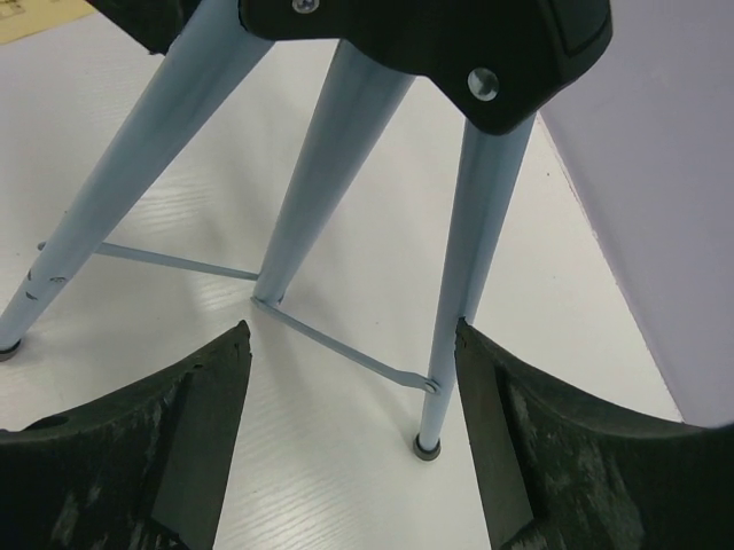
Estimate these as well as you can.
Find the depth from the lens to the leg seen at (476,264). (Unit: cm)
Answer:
13.7 centimeters
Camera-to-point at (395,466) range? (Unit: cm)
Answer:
32.8 centimeters
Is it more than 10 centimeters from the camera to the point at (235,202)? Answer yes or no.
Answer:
yes
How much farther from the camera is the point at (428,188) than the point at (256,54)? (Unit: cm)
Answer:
31.9 centimeters
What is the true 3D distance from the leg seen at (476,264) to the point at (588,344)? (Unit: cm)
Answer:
33.0 centimeters
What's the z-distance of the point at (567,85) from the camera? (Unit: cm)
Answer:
7.2 centimeters
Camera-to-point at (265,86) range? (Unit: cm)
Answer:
37.8 centimeters
